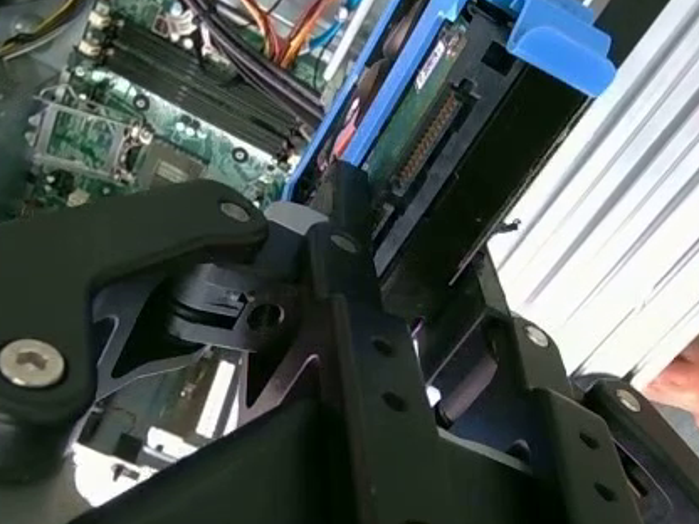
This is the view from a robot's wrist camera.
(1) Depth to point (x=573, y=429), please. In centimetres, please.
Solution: Approx. 9.3 centimetres
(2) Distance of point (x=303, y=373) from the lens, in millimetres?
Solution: Approx. 97 millimetres
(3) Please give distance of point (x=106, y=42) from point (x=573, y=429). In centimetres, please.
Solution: Approx. 41.5 centimetres
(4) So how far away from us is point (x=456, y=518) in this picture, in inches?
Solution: Approx. 2.7 inches
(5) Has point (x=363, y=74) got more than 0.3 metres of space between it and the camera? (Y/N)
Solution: N
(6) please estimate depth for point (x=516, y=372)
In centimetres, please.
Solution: Approx. 11.1 centimetres
